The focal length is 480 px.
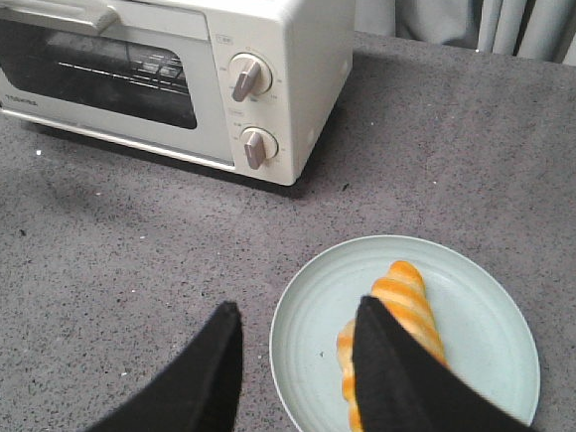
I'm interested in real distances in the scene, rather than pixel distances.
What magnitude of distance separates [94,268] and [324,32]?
29.9 centimetres

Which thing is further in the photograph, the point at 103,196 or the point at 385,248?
the point at 103,196

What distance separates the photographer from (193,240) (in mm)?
469

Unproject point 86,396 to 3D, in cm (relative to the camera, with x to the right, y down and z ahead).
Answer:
(-15.3, 13.8, 38.3)

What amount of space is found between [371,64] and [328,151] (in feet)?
0.569

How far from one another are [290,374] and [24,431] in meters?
0.199

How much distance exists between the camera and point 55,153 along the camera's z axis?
55.9cm

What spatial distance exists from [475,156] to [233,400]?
18.53 inches

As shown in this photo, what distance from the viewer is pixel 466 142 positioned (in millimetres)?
530

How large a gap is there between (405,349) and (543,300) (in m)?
0.375

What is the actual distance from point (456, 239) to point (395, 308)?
0.126 metres

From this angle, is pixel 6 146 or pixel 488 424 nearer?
pixel 488 424

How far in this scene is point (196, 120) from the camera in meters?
0.463

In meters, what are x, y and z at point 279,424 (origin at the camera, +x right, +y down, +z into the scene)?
(-0.006, 0.151, 0.359)

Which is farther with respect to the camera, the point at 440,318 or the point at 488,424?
the point at 440,318

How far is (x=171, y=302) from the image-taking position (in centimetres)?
42.9

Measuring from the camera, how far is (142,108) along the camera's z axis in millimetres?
480

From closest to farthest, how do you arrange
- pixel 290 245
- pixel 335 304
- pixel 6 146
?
pixel 335 304 → pixel 290 245 → pixel 6 146

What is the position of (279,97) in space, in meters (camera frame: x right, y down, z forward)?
(-0.007, -0.095, 0.389)

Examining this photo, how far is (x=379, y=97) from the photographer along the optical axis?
588 millimetres

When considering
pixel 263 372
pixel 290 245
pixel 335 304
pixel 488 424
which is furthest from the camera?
pixel 290 245

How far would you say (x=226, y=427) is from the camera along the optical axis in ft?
0.339

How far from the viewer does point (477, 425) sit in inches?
2.56
